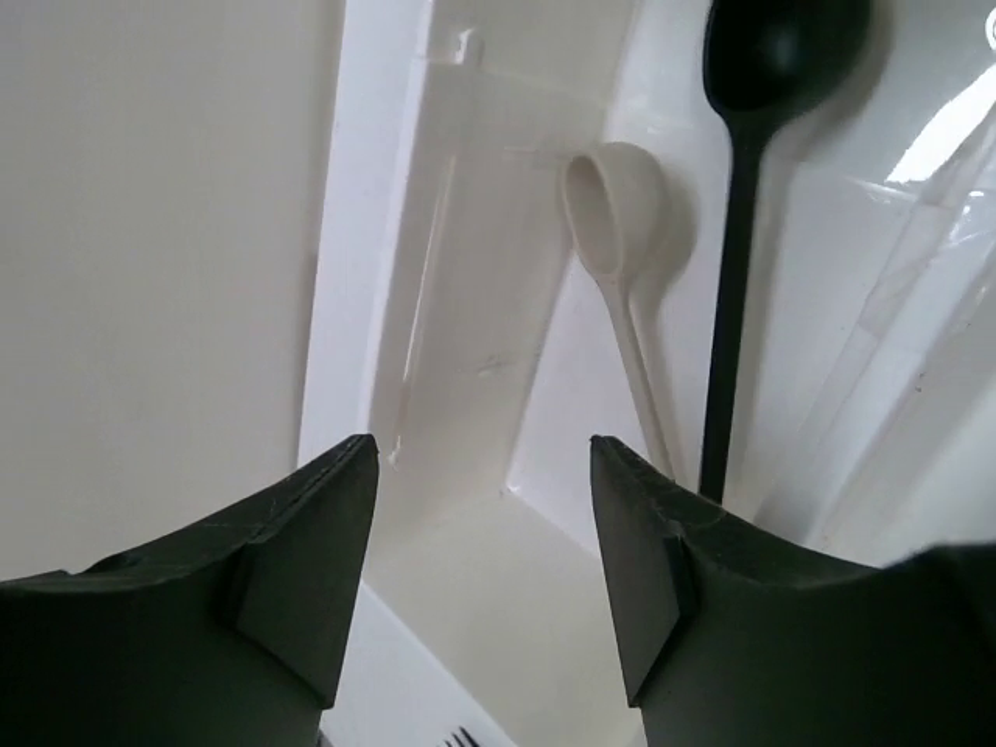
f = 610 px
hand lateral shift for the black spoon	right by 81 mm
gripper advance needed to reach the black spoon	89 mm
